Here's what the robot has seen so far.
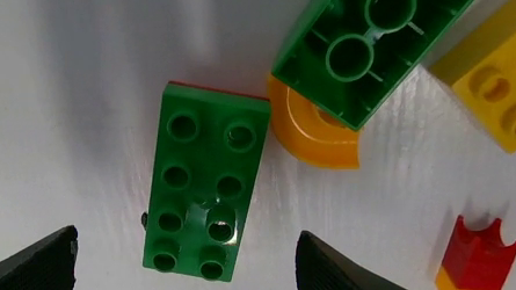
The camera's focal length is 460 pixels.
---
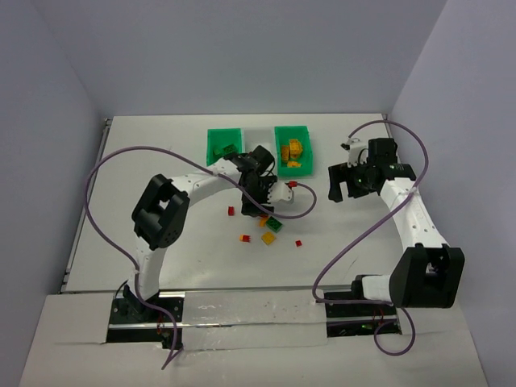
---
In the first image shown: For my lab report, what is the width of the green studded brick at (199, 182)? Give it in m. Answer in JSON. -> {"answer_m": 0.031}
